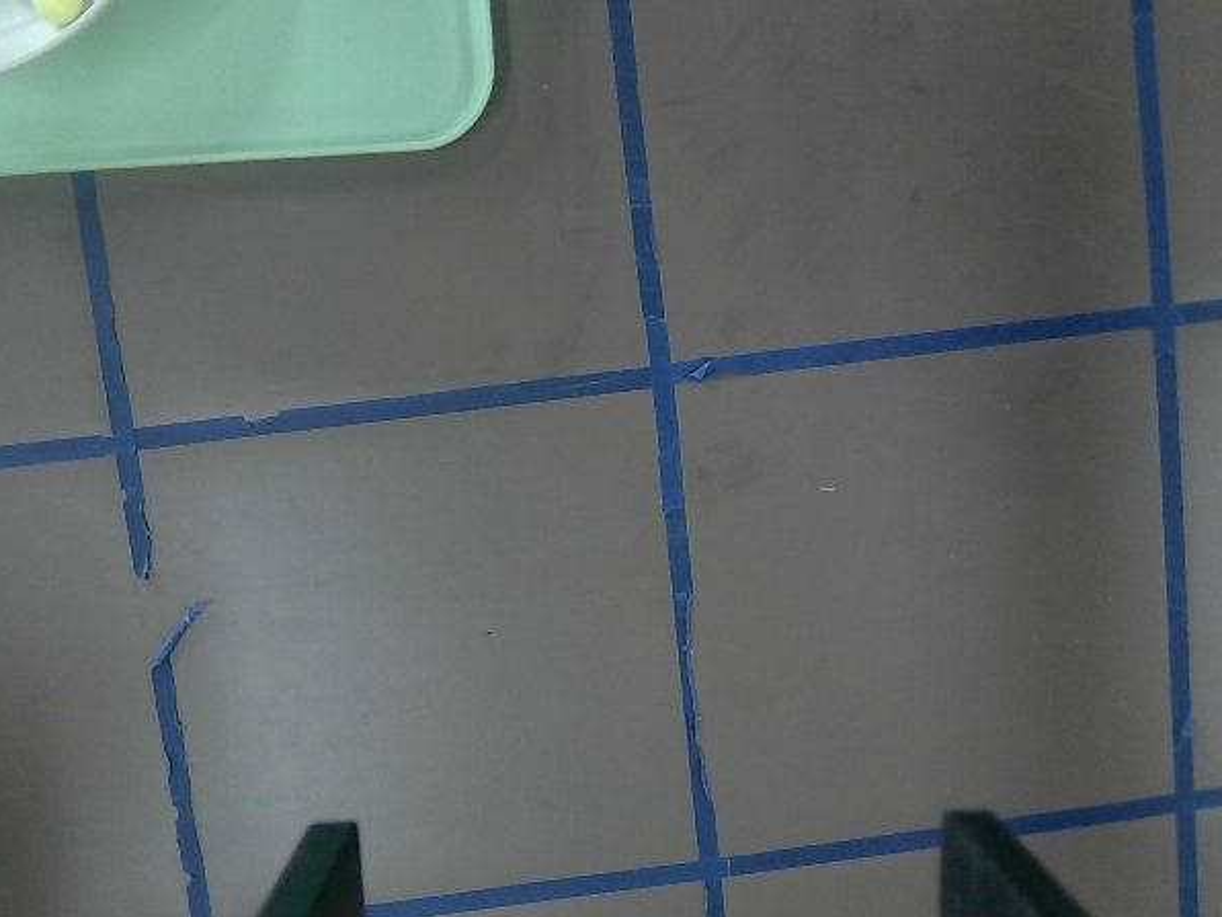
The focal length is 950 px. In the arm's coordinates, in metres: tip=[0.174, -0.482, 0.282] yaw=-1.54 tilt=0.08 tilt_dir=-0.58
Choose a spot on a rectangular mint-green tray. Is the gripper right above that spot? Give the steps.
Rectangular mint-green tray: at (171, 81)
Going straight down, the gripper lands at: (576, 598)
Offset right in the image: about -0.171 m
Offset up in the image: about 0.232 m
Image right, in the arm's axes = (cos(yaw), sin(yaw)) = (cos(-1.54), sin(-1.54)) = (0.031, -1.000)
Image up, in the arm's axes = (-sin(yaw), cos(yaw)) = (1.000, 0.031)
Move = offset right * image right + offset up * image up = -0.171 * (0.031, -1.000) + 0.232 * (1.000, 0.031) = (0.227, 0.178) m
New position = tip + move = (0.174, -0.482) + (0.227, 0.178) = (0.401, -0.304) m
Length of the move = sqrt(0.227^2 + 0.178^2) = 0.288 m
Lined up (within 0.02 m)? 0.288 >= 0.02, so no
